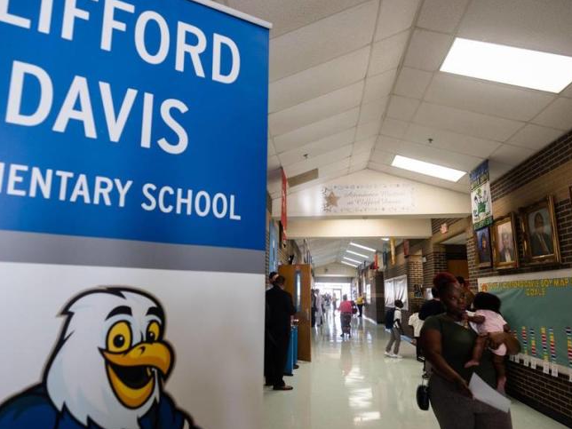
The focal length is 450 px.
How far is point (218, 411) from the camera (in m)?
1.214
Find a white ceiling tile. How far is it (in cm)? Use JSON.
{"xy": [550, 21], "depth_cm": 311.5}
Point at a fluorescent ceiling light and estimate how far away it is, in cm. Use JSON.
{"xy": [512, 66], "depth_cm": 362.4}
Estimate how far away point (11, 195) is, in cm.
113.6
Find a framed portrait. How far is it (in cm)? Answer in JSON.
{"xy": [540, 232], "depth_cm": 451.2}
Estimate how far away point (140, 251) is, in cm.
120.3
